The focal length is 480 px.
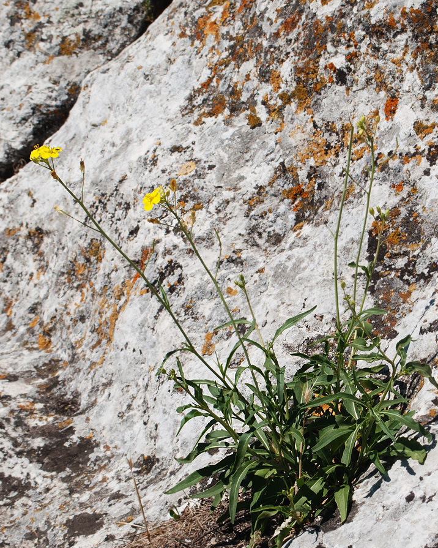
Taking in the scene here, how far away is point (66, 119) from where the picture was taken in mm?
5263

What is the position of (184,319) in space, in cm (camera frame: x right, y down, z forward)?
(-24, 31, 327)

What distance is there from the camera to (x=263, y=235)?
131 inches

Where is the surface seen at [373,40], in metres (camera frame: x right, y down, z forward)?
(1.00, -1.50, 3.10)

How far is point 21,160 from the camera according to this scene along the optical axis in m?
5.37

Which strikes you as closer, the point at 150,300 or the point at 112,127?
the point at 150,300

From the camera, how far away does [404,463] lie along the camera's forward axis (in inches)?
75.1

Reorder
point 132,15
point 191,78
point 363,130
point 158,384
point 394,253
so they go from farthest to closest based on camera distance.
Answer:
1. point 132,15
2. point 191,78
3. point 158,384
4. point 394,253
5. point 363,130

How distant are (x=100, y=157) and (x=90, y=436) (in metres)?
2.44

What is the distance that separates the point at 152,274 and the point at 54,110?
282cm

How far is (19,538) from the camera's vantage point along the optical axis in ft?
8.97

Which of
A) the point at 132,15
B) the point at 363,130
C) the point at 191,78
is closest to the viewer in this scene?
the point at 363,130

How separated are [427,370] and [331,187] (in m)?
1.58

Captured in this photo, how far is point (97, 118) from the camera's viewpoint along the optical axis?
470cm

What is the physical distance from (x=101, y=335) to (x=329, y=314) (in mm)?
1941

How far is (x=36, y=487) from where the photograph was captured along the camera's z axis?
119 inches

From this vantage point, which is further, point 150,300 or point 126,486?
point 150,300

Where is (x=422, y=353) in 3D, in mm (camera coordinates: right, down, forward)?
(937, 366, 2223)

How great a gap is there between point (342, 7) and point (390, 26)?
1.38 feet

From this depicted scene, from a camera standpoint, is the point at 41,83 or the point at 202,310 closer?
the point at 202,310

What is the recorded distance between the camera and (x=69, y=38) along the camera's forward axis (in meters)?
5.30

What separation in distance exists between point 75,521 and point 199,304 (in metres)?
1.50

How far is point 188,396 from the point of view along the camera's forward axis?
9.72 ft
